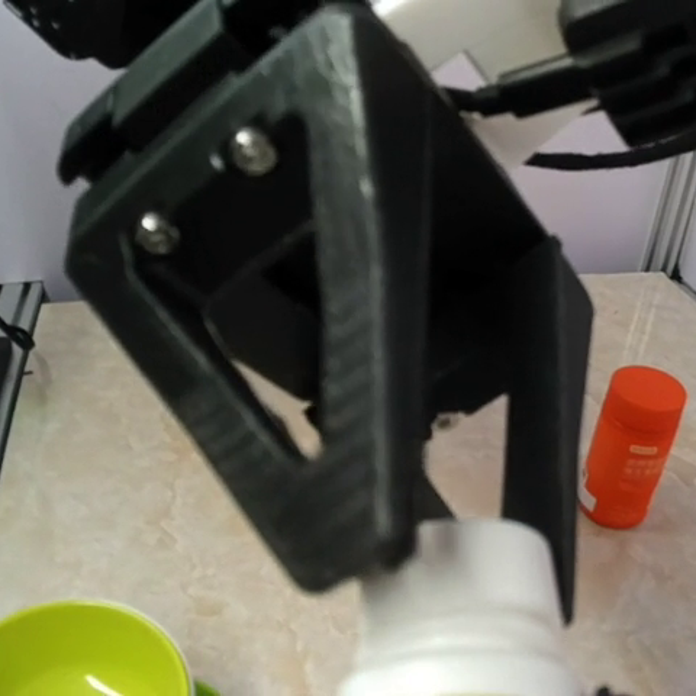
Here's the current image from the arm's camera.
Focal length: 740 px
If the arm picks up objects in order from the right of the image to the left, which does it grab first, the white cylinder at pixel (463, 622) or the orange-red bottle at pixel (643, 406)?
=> the orange-red bottle
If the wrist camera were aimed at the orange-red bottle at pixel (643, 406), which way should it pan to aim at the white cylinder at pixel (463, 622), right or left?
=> left
